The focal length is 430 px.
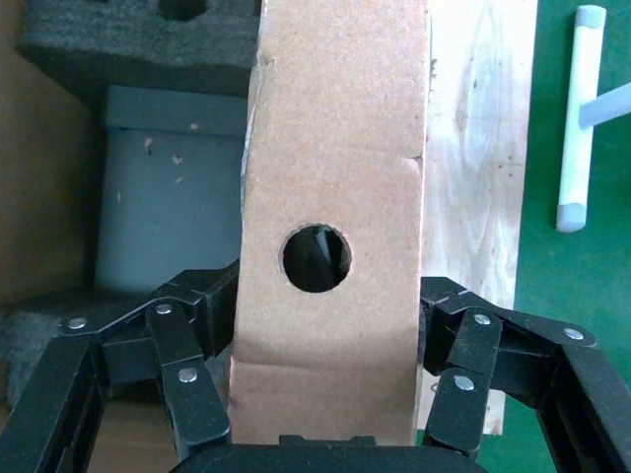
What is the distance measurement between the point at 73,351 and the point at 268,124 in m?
0.075

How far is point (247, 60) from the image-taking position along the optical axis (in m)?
0.348

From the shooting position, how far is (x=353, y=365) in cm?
11.5

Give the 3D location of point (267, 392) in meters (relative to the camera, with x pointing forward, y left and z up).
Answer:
(0.113, 0.013, -0.042)

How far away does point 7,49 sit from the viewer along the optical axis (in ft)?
1.091

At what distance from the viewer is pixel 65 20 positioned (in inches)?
13.29

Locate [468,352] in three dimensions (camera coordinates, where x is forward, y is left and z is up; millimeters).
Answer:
(100, -34, -26)

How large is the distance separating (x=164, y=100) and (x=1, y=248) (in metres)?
0.201

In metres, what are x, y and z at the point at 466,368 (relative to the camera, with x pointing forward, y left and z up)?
(0.094, -0.032, -0.028)

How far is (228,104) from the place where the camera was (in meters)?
0.420

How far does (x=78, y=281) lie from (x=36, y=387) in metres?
0.446

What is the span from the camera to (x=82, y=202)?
0.465m

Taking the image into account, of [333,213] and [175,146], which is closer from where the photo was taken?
[333,213]

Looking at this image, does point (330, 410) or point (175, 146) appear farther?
point (175, 146)

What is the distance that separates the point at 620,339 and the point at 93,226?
72.3cm

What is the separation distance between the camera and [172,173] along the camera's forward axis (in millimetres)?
438

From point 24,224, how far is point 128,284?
0.374 feet

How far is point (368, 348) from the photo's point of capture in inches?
4.53

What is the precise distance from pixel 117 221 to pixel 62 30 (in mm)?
183

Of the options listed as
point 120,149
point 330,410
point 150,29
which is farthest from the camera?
point 120,149

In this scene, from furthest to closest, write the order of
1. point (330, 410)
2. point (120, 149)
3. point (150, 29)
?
point (120, 149) → point (150, 29) → point (330, 410)

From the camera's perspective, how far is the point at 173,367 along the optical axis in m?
0.088
